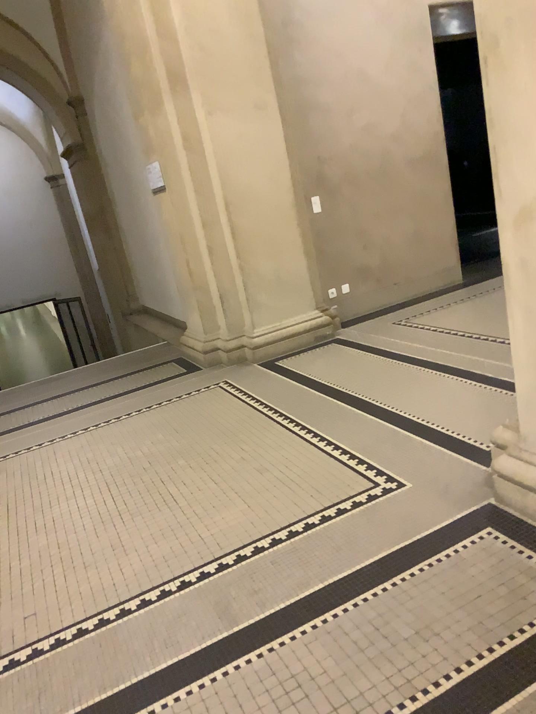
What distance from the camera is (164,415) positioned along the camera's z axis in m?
4.27

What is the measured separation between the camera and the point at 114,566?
99.1 inches

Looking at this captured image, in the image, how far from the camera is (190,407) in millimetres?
4320

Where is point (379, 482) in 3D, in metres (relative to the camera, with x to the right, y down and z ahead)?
(0.52, 0.62, 2.72)

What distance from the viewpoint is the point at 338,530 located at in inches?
95.4

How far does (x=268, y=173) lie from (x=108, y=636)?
376cm

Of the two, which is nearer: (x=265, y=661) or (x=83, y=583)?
(x=265, y=661)

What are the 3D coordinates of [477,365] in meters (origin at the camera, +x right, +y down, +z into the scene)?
(1.39, 0.11, 3.88)

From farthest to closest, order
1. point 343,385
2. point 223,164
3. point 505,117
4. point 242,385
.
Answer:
1. point 223,164
2. point 242,385
3. point 343,385
4. point 505,117

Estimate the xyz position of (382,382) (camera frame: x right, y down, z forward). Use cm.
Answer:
(77, 22, 394)

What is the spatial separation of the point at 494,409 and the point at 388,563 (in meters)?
1.38

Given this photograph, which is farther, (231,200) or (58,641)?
(231,200)

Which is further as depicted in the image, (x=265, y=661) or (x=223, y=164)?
(x=223, y=164)

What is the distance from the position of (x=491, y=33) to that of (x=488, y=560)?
1.73 m

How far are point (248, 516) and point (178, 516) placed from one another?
363 mm

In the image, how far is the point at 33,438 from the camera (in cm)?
432

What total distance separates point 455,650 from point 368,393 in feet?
7.13

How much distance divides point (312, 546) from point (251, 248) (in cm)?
313

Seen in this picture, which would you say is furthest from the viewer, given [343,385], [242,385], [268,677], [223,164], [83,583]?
[223,164]

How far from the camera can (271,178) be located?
488 centimetres

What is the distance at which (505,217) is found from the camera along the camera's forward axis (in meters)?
1.97

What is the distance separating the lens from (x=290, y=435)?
11.4 ft

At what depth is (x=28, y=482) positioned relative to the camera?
3576mm
